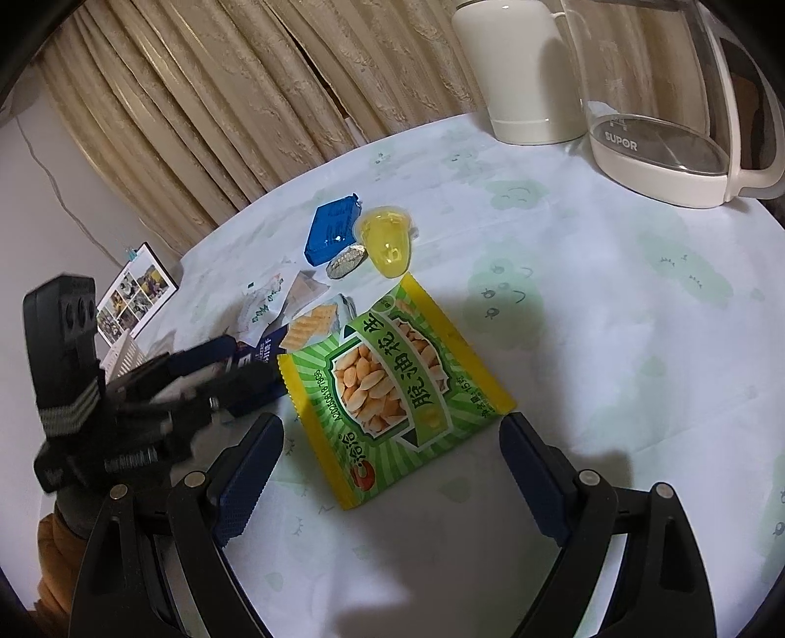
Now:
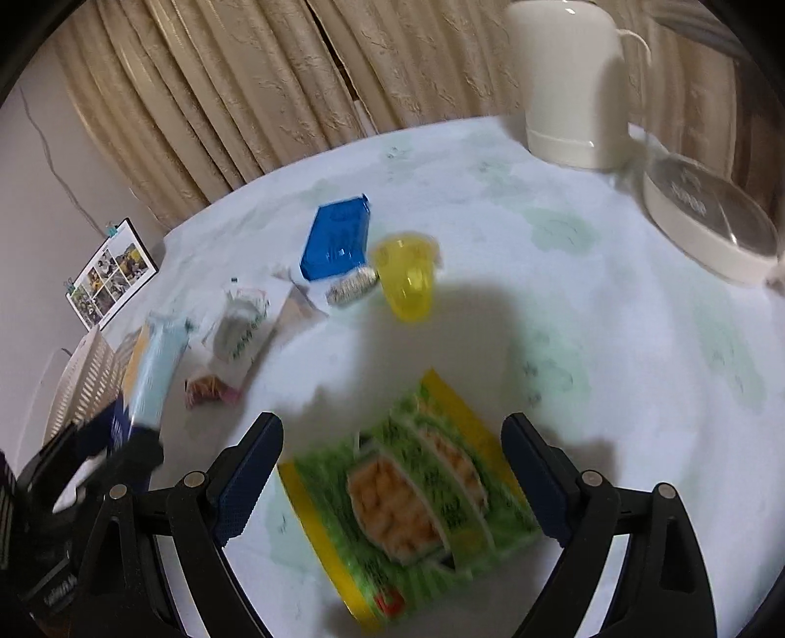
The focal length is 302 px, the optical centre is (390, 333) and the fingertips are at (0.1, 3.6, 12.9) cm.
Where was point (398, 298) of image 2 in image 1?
[380, 259]
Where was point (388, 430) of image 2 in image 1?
[368, 323]
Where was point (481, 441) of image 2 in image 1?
[446, 333]
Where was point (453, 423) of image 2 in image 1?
[423, 317]
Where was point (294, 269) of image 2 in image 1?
[300, 260]
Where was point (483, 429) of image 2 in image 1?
[448, 323]
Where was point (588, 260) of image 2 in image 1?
[537, 210]
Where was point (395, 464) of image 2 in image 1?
[372, 349]
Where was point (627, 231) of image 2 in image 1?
[574, 184]
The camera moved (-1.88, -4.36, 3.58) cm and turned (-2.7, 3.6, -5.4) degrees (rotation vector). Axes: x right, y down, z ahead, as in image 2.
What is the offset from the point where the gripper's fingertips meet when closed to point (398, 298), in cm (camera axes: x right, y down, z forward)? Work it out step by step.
In image 1: (380, 259)
Lens distortion: small
With the camera's turn undone = (380, 259) rotated by (2.7, -3.6, 5.4) degrees = (369, 242)
Parallax in y = 242 - 298 = -56 px
Pixels from centre = 242 - 333 = -91 px
Depth = (focal length × move down - pixels from centre × move ahead) / parallax = (302 × (-4.36) - (-91) × 3.58) / (-56) = (-1316.72 - (-325.78)) / (-56) = -990.94 / (-56) = 17.7 cm
Right of the camera = (x - centre x) × depth / focal length = (398 - 390) × 17.7 / 302 = 0.5 cm
Down from the camera = (y - centre y) × depth / focal length = (298 - 333) × 17.7 / 302 = -2.1 cm
Offset = (right, down, depth) - fingertips = (0.5, -2.1, 17.7) - (0.1, 3.6, 12.9) = (0.4, -5.7, 4.8) cm
Is that point where the fingertips would close? no
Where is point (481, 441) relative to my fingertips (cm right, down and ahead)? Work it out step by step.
In image 1: (446, 333)
Lens distortion: too large to triangulate
Depth ≈ 11.0 cm
Right of the camera ≈ 3.6 cm
Down from the camera ≈ 4.3 cm
Offset = (right, down, depth) - fingertips = (3.6, 4.3, 11.0) - (0.1, 3.6, 12.9) = (3.5, 0.7, -1.9) cm
Is that point where the fingertips would close? maybe
